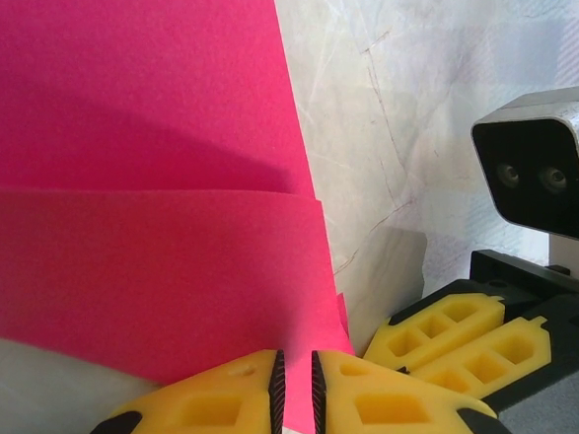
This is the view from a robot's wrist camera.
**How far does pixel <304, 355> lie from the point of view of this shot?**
4.0 inches.

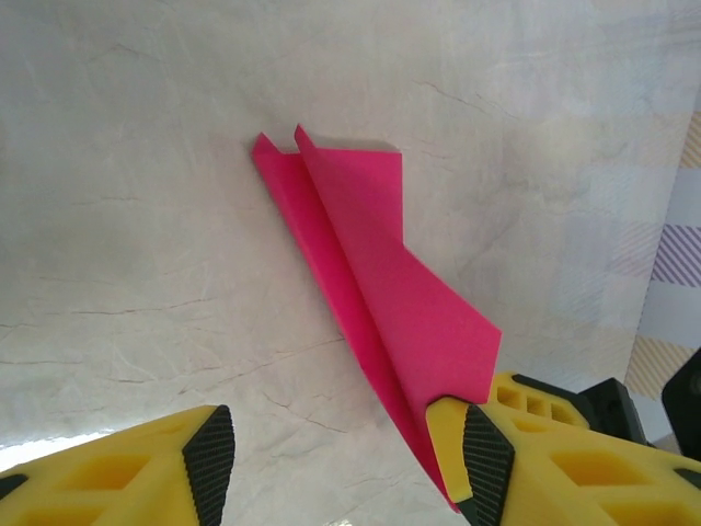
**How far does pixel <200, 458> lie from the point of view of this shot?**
2.9 inches.

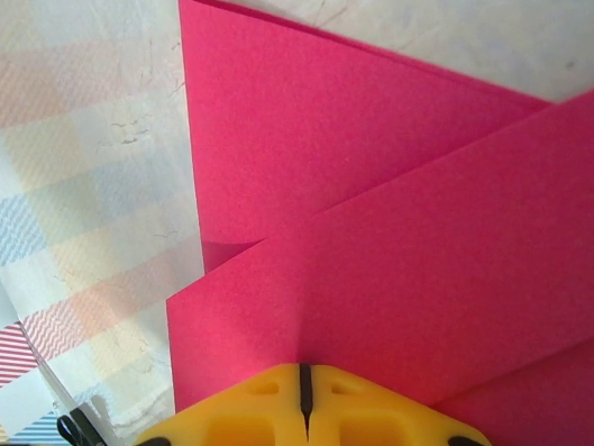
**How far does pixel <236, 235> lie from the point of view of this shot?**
3.5 inches.

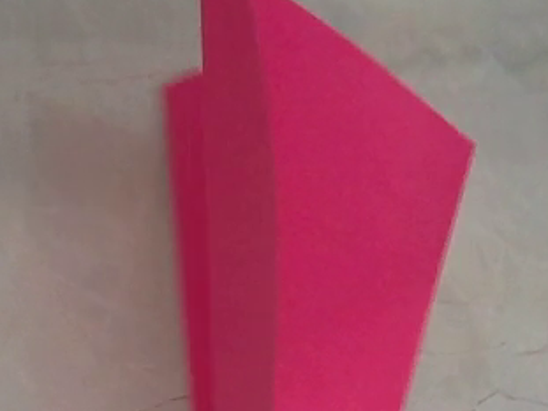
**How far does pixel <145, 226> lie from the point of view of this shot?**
7.4 inches.

